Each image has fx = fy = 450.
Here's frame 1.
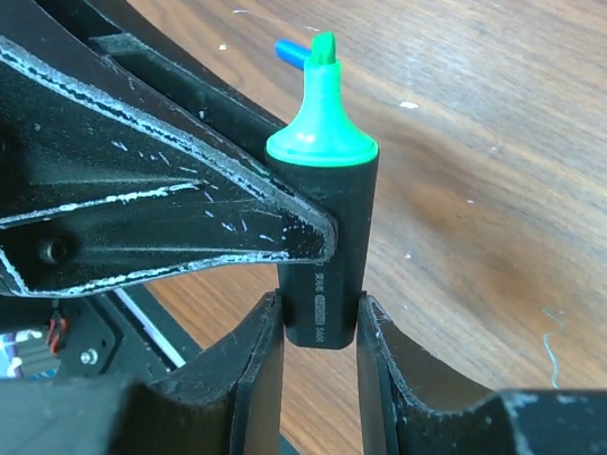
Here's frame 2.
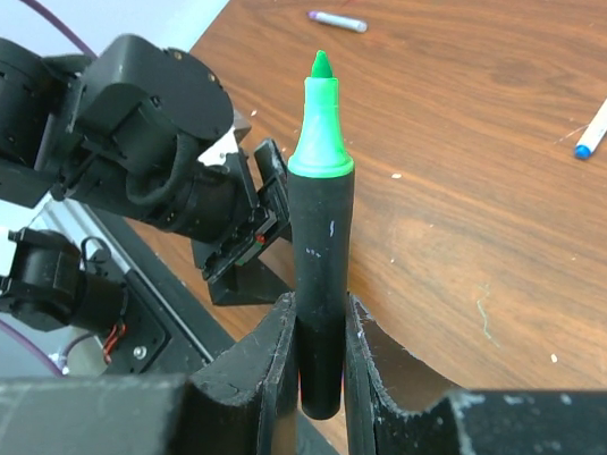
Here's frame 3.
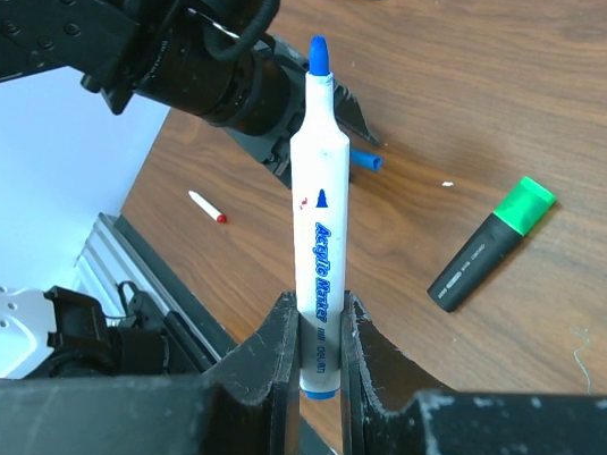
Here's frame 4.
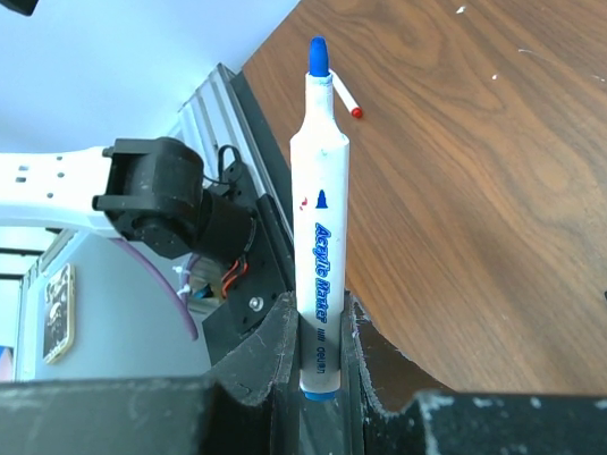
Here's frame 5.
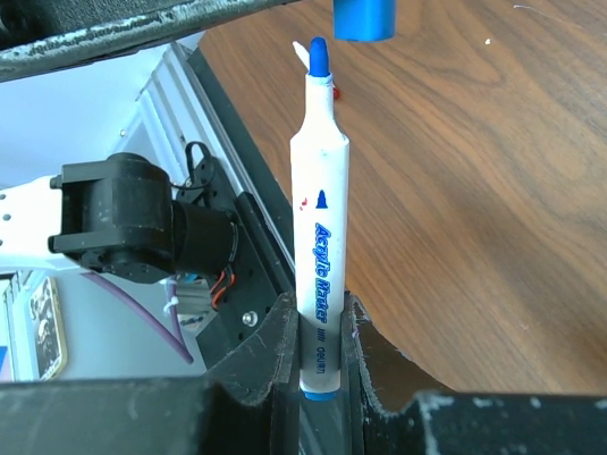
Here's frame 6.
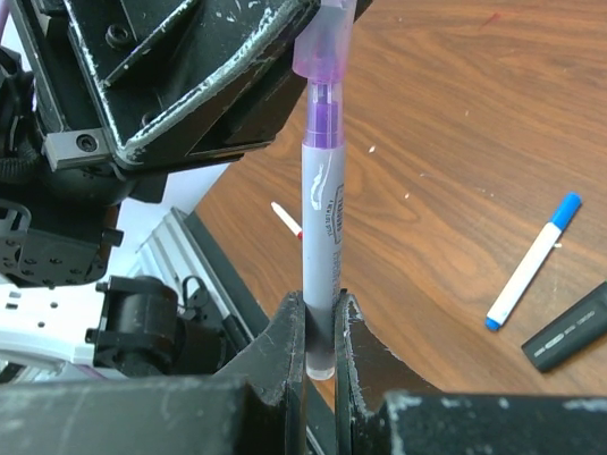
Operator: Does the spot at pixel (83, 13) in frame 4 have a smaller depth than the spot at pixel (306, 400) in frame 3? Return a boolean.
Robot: false
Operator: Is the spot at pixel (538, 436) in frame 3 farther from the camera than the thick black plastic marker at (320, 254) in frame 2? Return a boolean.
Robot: false
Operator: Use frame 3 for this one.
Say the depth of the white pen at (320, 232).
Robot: 10.6 cm
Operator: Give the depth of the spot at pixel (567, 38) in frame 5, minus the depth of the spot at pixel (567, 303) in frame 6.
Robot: -4.5 cm
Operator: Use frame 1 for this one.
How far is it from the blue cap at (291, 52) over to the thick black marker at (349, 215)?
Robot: 20.2 cm
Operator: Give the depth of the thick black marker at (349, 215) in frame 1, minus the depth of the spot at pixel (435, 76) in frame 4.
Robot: -26.6 cm
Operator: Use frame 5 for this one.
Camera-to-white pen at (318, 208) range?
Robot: 10.3 cm
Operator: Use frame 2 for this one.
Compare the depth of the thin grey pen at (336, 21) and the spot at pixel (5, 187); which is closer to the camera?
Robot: the spot at pixel (5, 187)
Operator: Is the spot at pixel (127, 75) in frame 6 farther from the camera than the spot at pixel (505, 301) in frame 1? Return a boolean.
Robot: false
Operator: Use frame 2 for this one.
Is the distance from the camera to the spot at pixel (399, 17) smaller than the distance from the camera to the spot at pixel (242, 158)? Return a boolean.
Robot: false
